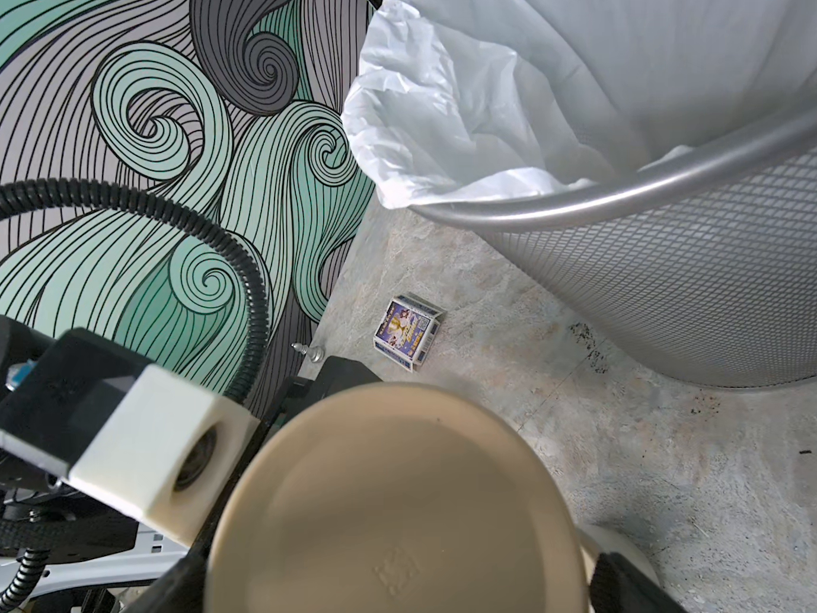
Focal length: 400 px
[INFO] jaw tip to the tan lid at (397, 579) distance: 0.009 metres.
